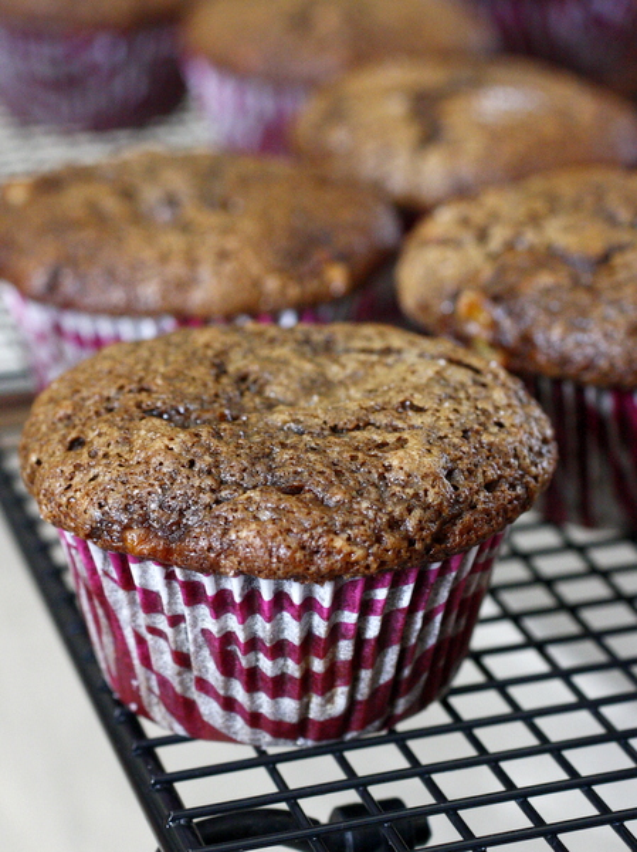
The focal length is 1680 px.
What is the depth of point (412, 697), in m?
0.267
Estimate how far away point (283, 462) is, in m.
0.242
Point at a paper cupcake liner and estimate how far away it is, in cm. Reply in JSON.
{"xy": [277, 642], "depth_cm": 24.9}
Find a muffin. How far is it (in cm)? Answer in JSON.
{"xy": [284, 520], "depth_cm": 23.3}
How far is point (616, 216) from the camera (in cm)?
32.1
